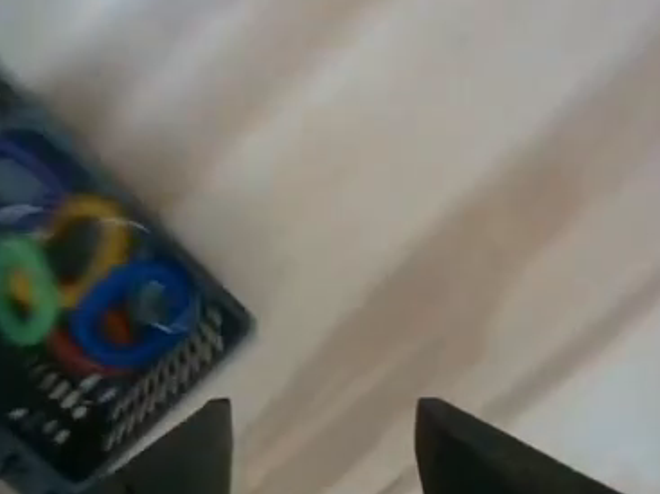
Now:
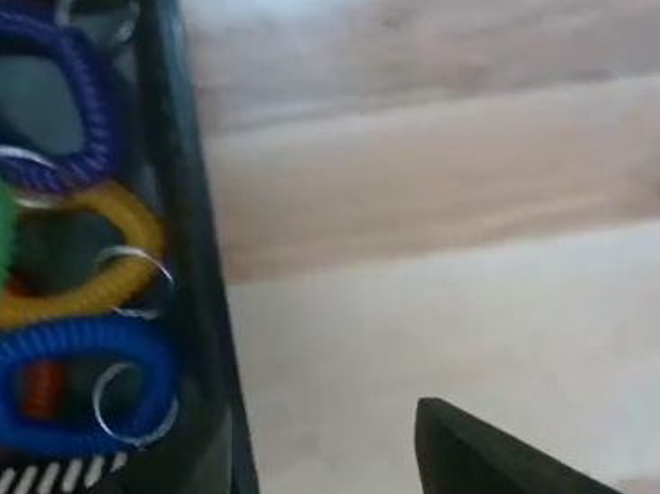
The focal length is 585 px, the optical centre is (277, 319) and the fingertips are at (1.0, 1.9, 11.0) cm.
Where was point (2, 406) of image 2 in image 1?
[100, 349]
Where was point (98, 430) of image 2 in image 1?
[159, 334]
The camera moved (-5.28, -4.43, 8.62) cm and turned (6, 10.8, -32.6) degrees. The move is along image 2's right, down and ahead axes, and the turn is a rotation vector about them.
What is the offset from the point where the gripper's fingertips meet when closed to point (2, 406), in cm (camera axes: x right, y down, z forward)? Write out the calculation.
In image 1: (100, 349)
Lens distortion: small
Corrected for the turn = (100, 349) rotated by (-6, -10.8, 32.6) degrees = (-28, 271)
Disparity in y = 271 - 406 = -135 px
Pixels from centre = 271 - 319 = -48 px
Depth = (focal length · move down - pixels from centre · move ahead) / disparity = (585 · (-4.43) - (-48) · 8.62) / (-135) = (-2591.55 - (-413.76)) / (-135) = -2177.79 / (-135) = 16.1 cm
Right of the camera = (x - centre x) · depth / focal length = (2 - 277) · 16.1 / 585 = -7.6 cm
Down from the camera = (y - centre y) · depth / focal length = (406 - 319) · 16.1 / 585 = 2.4 cm
Offset = (right, down, depth) - fingertips = (-7.6, 2.4, 16.1) - (1.0, 1.9, 11.0) = (-8.6, 0.5, 5.1) cm
Would the fingertips close on that exact spot? no
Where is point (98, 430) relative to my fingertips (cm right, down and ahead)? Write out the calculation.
In image 1: (159, 334)
Lens distortion: small
Corrected for the turn = (159, 334) rotated by (-6, -10.8, 32.6) degrees = (38, 293)
Disparity in y = 293 - 430 = -137 px
Pixels from centre = 293 - 319 = -26 px
Depth = (focal length · move down - pixels from centre · move ahead) / disparity = (585 · (-4.43) - (-26) · 8.62) / (-137) = (-2591.55 - (-224.12)) / (-137) = -2367.43 / (-137) = 17.3 cm
Right of the camera = (x - centre x) · depth / focal length = (98 - 277) · 17.3 / 585 = -5.3 cm
Down from the camera = (y - centre y) · depth / focal length = (430 - 319) · 17.3 / 585 = 3.3 cm
Offset = (right, down, depth) - fingertips = (-5.3, 3.3, 17.3) - (1.0, 1.9, 11.0) = (-6.3, 1.4, 6.3) cm
Would the fingertips close on that exact spot? no
